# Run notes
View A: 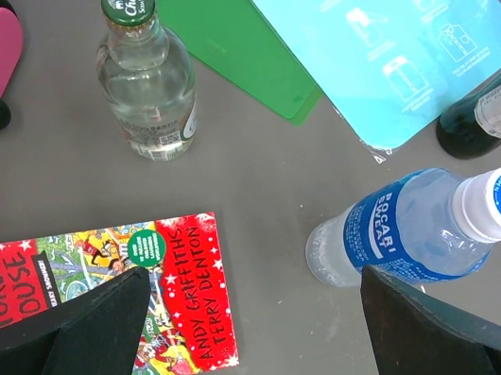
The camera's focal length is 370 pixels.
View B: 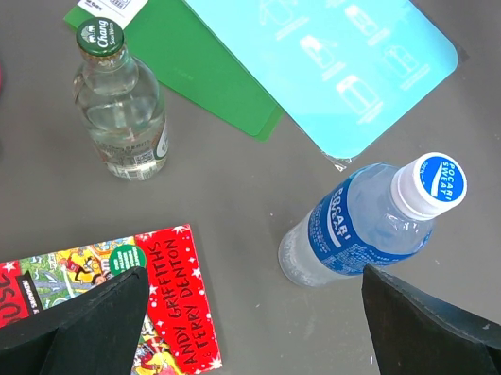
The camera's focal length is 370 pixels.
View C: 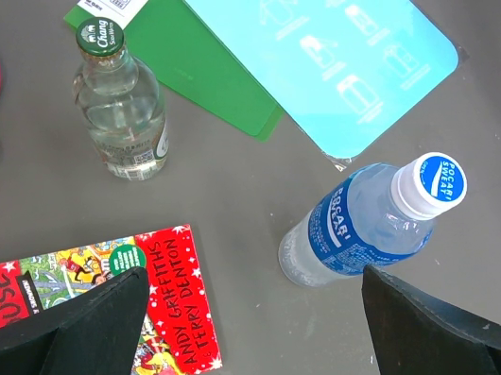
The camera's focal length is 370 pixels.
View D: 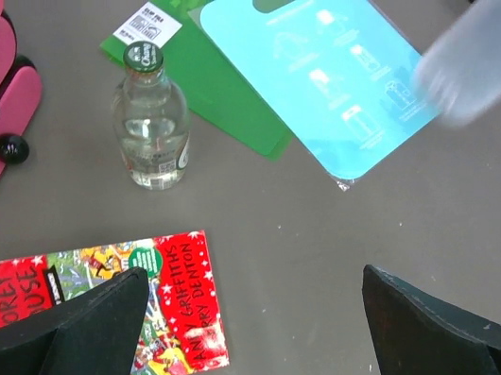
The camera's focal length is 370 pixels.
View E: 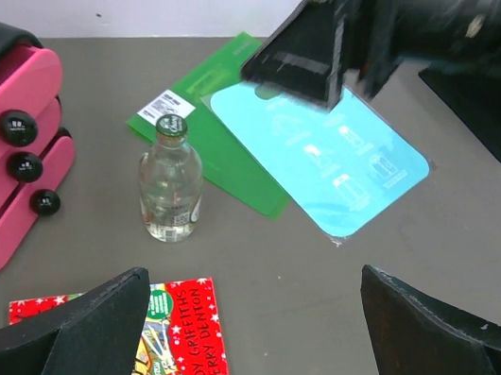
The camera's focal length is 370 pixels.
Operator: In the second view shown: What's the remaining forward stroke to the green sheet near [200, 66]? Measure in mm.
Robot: 317
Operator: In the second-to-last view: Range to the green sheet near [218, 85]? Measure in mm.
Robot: 453
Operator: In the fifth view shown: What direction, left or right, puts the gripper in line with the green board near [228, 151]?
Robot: left
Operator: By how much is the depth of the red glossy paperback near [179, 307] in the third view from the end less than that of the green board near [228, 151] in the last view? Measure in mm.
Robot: 208
